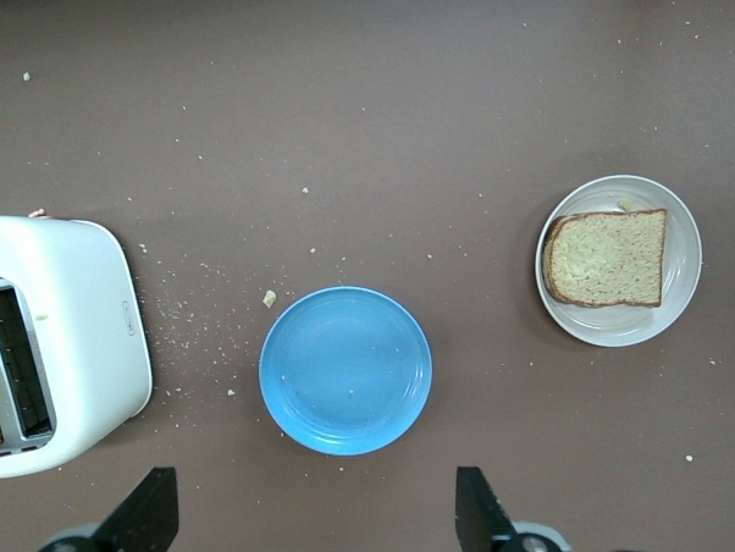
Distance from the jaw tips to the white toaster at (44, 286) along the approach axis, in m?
0.226 m.
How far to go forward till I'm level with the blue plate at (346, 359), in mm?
392 mm.
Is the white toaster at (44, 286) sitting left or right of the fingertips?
Left.
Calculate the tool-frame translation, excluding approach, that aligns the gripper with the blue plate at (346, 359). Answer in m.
Right 0.007 m / down 0.044 m.
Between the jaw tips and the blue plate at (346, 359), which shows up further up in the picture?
The blue plate at (346, 359).
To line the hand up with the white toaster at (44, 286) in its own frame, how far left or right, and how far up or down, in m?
Left 0.240 m / up 0.052 m.
